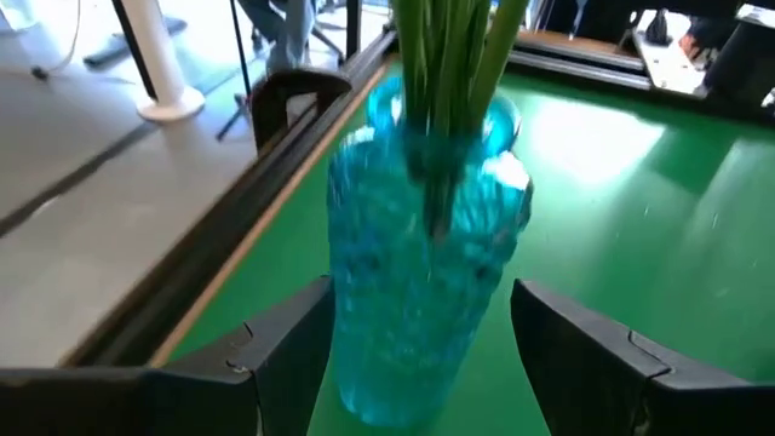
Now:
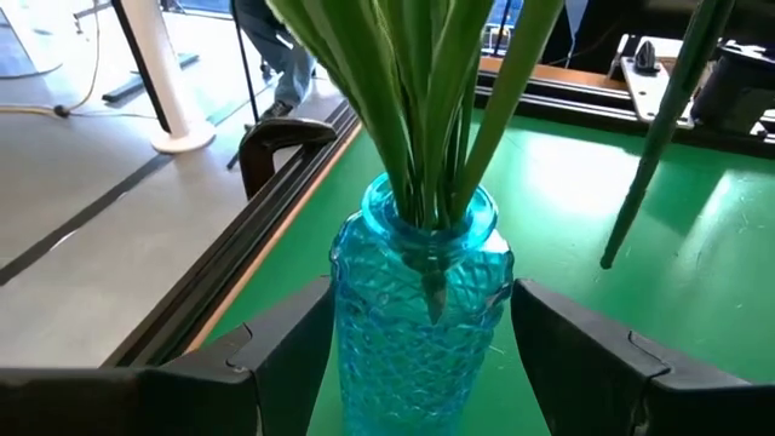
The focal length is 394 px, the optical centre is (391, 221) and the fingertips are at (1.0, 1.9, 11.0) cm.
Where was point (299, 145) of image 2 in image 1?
[313, 94]
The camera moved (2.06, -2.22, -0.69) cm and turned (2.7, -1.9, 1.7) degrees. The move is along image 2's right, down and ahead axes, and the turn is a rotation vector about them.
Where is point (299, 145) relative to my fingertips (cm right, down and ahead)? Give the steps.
In image 1: (313, 94)
Lens distortion: small
With the camera's turn undone = (313, 94) rotated by (-2.7, 1.9, -1.7) degrees = (324, 117)
Parallax in y = 117 − 145 = -28 px
Pixels from centre = 117 − 221 = -104 px
Depth = (focal length × move down − pixels from centre × move ahead) ÷ parallax = (394 × (-2.22) − (-104) × (-0.69)) ÷ (-28) = (-874.68 − 71.76) ÷ (-28) = -946.44 ÷ (-28) = 33.8 cm
Right of the camera = (x − centre x) × depth ÷ focal length = (299 − 391) × 33.8 ÷ 394 = -7.9 cm
Down from the camera = (y − centre y) × depth ÷ focal length = (145 − 221) × 33.8 ÷ 394 = -6.5 cm
From the fingertips = (right, down, depth) − fingertips = (-7.9, -6.5, 33.8) − (1.0, 1.9, 11.0) = (-8.9, -8.4, 22.8) cm
Between the fingers? no
